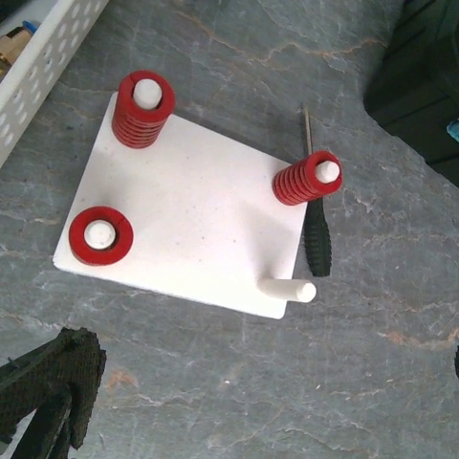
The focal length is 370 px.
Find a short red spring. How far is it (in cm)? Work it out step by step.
Pixel: (136, 126)
Endpoints: (116, 104), (170, 115)
Span in the image = √((170 - 116)² + (115 - 104)²) = 55 px
Real span ≈ 3.0 cm
Distance = focal length × real span / span in the image = 370 × 3.0 / 55 = 20.2 cm
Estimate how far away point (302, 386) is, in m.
0.299
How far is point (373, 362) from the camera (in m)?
0.333
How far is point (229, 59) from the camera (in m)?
0.306
